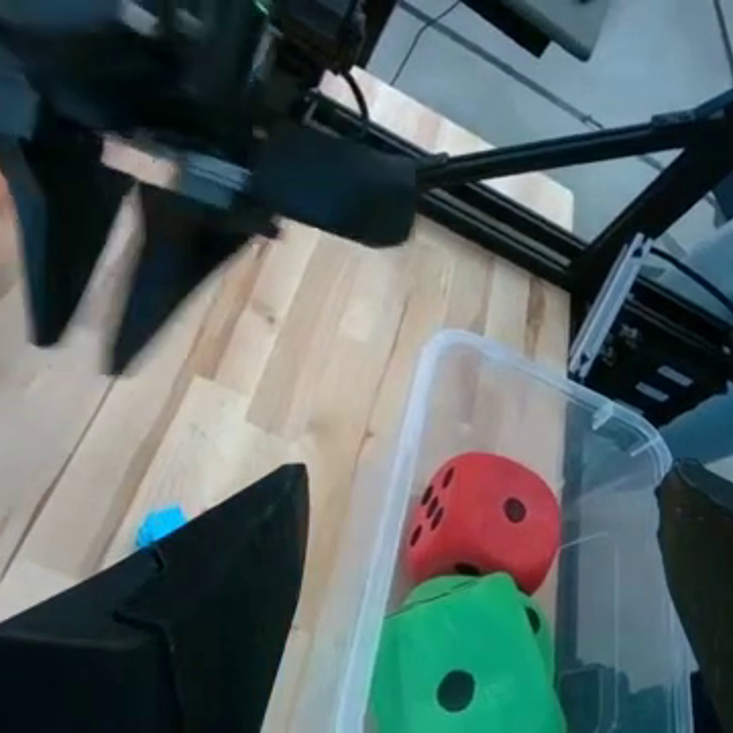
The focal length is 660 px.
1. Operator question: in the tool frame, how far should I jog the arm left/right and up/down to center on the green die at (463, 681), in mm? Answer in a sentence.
To center the green die at (463, 681) on the tool axis, the gripper moves 8 millimetres to the right and 176 millimetres down.
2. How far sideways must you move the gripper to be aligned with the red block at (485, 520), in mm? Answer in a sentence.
To be in line with the red block at (485, 520), the fingertips should slide 31 millimetres to the right.
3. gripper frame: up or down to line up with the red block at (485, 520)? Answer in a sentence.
To aim directly at the red block at (485, 520), the end effector must shift, in its own frame, down.
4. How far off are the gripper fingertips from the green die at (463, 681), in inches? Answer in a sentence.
Distance from the claw tips to the green die at (463, 681) is estimated at 8.7 inches.
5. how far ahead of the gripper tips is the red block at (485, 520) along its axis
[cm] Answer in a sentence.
The gripper's remaining advance to be level with the red block at (485, 520) is 28.1 centimetres.
